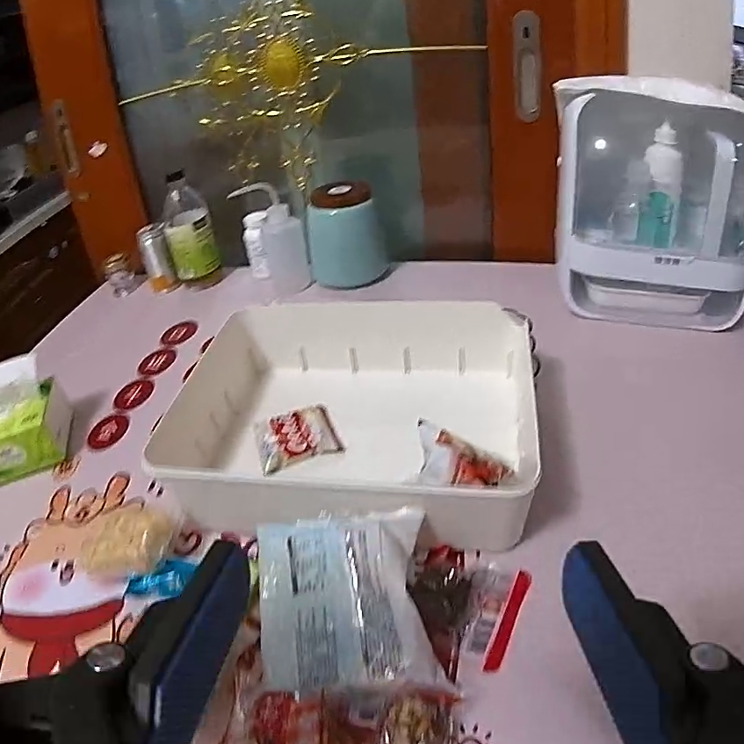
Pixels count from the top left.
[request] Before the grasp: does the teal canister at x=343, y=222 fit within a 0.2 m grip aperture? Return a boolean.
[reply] True
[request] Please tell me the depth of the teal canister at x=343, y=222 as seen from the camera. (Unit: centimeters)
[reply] 69.2
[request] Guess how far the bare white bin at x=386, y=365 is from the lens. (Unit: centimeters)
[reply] 59.0
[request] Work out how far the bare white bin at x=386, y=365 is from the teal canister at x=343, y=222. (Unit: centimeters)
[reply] 23.6
